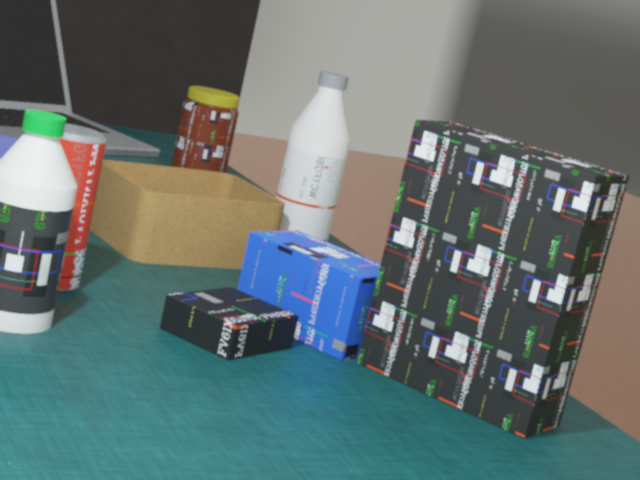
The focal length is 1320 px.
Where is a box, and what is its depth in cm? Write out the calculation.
Position in the image: (228, 322)
Edges: (166, 296), (288, 348)
Size in the image = sqrt((288 - 166)^2 + (348 - 296)^2) = 133 px
Real size: about 10.9 cm
Distance from the camera = focal length * real size / size in the image = 1320 * 10.9 / 133 = 108.2 cm
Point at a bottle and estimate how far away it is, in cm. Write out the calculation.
Position in the image: (34, 223)
Edges: (38, 111), (38, 331)
Size in the image = 331 - 111 = 220 px
Real size: about 16.3 cm
Distance from the camera = focal length * real size / size in the image = 1320 * 16.3 / 220 = 97.8 cm
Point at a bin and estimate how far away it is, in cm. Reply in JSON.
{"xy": [179, 217], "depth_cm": 125.0}
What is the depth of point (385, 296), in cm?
106.9
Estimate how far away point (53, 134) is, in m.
0.961
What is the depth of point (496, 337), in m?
1.009
